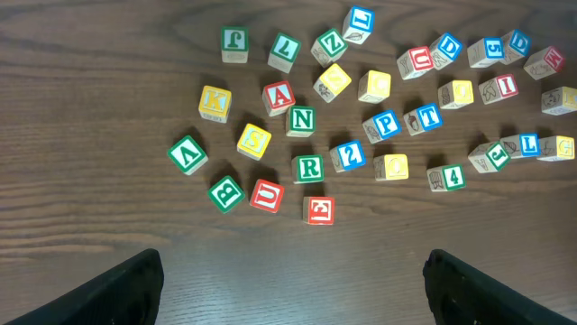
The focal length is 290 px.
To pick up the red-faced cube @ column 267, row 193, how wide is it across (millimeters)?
31
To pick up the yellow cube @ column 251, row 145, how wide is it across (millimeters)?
29
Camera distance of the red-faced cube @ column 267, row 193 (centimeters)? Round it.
32
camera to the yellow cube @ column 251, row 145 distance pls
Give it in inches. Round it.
13
